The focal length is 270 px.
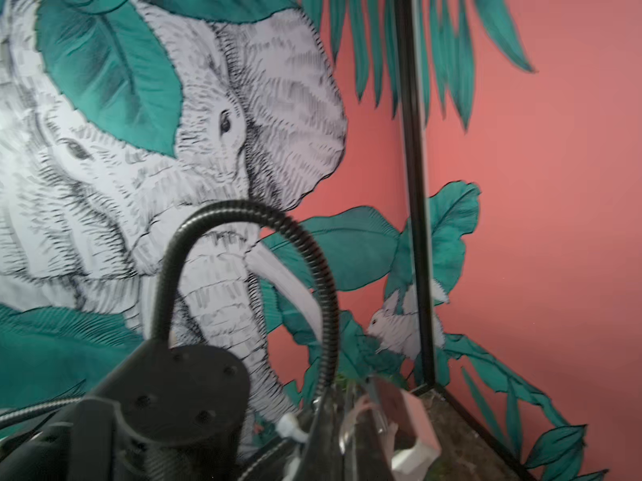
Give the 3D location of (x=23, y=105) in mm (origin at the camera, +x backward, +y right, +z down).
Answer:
(-425, -428, -182)

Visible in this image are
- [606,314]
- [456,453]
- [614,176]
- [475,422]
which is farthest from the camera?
[475,422]

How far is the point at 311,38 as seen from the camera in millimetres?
522

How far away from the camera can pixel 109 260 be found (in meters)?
0.497

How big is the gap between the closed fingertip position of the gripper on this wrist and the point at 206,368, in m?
0.089

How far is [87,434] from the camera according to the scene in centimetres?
11.7

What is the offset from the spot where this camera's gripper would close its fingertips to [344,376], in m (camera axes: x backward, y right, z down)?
(-0.622, 0.059, 0.290)

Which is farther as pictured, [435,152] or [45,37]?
[435,152]

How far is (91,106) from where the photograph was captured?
1.463ft

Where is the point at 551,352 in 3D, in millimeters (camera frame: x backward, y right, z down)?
(-441, 407, 183)

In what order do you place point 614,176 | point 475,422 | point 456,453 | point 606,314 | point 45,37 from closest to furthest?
point 614,176 < point 606,314 < point 45,37 < point 456,453 < point 475,422

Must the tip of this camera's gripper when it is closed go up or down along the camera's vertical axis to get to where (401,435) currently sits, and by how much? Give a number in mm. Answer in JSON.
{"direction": "down", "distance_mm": 37}

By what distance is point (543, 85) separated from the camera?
0.375 metres

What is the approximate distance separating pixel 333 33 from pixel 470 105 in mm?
295

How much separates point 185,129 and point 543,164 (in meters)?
0.589

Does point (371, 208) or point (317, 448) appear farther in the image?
point (371, 208)

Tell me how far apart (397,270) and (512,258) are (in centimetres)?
27.8

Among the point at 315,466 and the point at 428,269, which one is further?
the point at 428,269

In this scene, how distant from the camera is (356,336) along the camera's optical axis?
70.2cm

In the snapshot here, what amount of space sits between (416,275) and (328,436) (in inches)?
27.86

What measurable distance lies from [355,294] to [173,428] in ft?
1.898

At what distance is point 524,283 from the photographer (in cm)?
46.4

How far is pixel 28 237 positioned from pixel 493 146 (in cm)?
78.7

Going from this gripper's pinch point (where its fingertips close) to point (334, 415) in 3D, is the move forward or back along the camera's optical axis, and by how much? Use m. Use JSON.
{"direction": "back", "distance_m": 0.017}

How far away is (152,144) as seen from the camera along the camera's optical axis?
1.569ft

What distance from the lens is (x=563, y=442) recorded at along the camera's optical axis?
453 mm

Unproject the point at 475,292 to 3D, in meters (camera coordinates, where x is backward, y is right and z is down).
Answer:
(-0.577, 0.346, 0.108)
